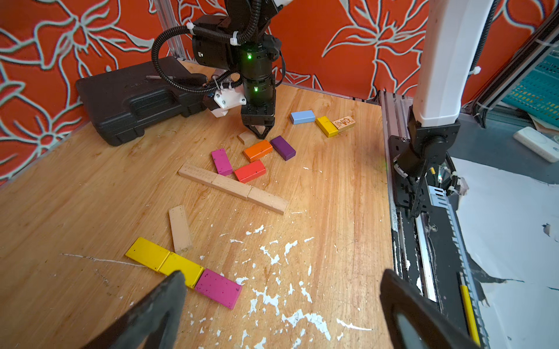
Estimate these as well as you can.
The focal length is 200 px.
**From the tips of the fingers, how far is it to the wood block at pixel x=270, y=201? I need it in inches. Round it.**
11 inches

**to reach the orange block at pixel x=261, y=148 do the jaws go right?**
nope

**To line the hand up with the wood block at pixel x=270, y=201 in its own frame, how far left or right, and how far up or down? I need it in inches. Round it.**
left 1 inch / down 5 inches

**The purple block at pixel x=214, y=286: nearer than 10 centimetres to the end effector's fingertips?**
nope

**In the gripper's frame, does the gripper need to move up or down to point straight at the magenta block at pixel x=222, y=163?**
down

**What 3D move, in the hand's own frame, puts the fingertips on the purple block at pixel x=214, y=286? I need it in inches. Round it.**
left 4 inches / down 7 inches / forward 5 inches

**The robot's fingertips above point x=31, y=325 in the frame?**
yep

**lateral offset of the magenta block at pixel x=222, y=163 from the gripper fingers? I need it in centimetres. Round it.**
left 13 centimetres

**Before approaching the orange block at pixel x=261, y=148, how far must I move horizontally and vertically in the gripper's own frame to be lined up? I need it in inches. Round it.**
left 2 inches / down 3 inches

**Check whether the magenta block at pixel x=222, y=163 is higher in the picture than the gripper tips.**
yep

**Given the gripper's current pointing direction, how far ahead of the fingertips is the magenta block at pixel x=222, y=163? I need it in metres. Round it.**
0.31 metres

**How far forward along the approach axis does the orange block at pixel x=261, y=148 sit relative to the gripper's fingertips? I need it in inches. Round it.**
14 inches

